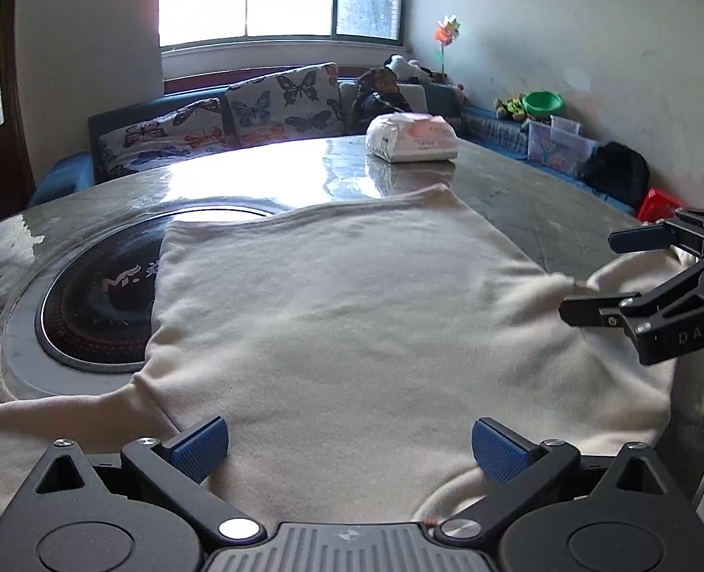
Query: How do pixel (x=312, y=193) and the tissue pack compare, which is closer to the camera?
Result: pixel (x=312, y=193)
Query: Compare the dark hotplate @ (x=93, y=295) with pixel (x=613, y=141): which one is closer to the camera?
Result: dark hotplate @ (x=93, y=295)
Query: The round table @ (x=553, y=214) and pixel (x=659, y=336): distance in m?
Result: 0.322
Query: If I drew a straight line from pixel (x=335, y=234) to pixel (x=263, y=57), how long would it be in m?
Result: 2.548
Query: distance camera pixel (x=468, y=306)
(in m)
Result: 0.232
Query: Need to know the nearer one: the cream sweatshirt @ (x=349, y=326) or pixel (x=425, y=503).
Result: pixel (x=425, y=503)
